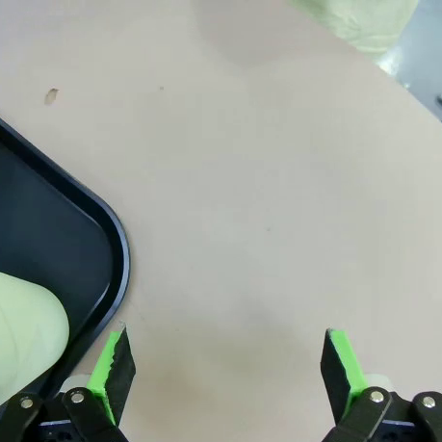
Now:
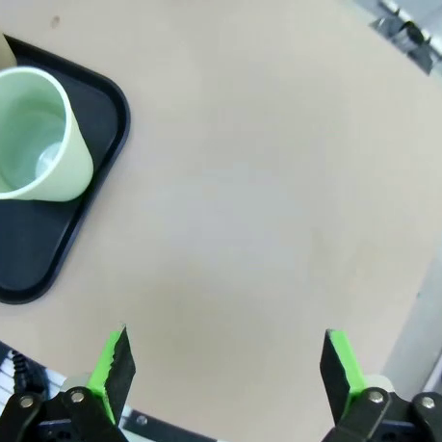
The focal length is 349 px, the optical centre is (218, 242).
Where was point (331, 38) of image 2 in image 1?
[426, 167]
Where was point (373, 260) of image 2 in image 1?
out of view
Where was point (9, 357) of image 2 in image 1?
out of view
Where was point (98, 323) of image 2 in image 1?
out of view
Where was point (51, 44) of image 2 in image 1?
[38, 131]
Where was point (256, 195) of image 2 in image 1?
[298, 404]
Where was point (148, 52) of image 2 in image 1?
[171, 167]
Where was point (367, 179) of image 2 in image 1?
out of view
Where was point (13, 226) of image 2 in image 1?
out of view
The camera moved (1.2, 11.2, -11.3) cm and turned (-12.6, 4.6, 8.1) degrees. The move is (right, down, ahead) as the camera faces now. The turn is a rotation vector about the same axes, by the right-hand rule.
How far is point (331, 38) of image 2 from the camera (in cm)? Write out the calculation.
Same point in image 1: (426, 167)
Lens distortion: too large to triangulate
Depth by eye ≈ 39.8 cm
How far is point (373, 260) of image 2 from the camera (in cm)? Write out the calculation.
Same point in image 1: out of view, so can't triangulate
Depth by eye ≈ 41.7 cm
